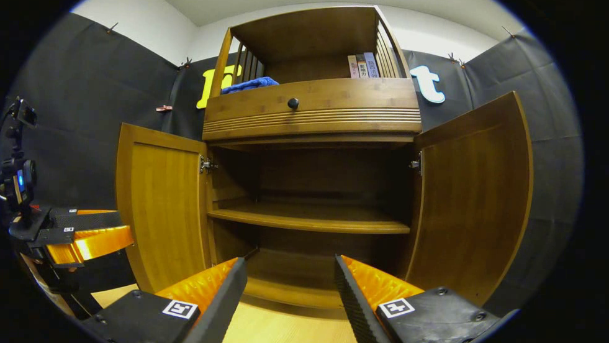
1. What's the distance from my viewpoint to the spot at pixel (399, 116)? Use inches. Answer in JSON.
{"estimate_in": 14.7}
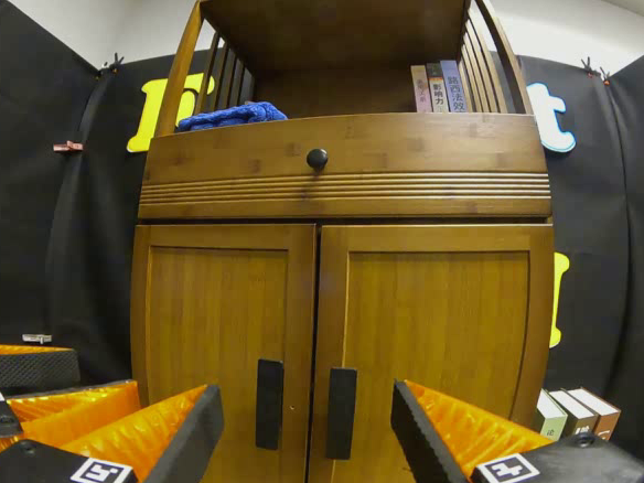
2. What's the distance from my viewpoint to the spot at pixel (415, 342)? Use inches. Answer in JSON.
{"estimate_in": 14.3}
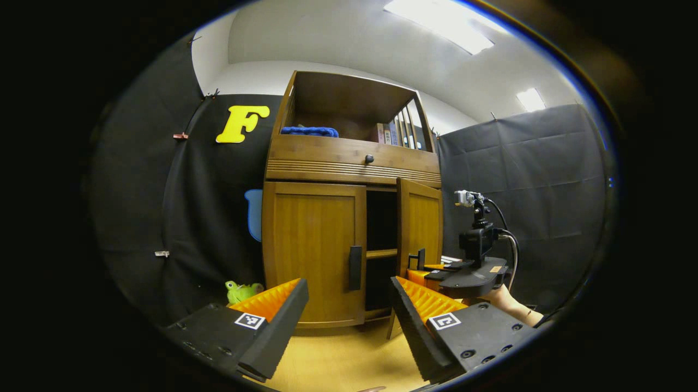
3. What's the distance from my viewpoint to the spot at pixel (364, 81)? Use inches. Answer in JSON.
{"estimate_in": 25.6}
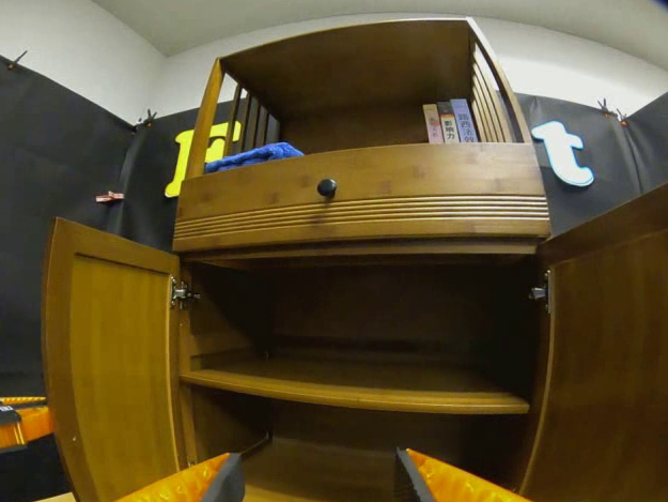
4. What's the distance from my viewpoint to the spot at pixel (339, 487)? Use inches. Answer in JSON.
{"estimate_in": 20.4}
